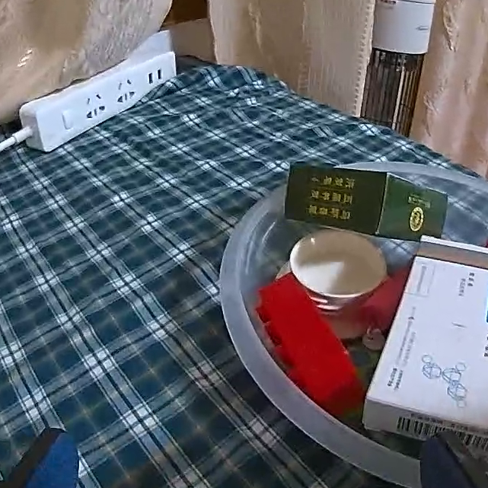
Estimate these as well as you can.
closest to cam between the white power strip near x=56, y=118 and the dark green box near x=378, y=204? That would be the dark green box.
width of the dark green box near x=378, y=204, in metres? My estimate is 0.030 m.
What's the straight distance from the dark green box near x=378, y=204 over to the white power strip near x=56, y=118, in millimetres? Around 309 mm, point to point.
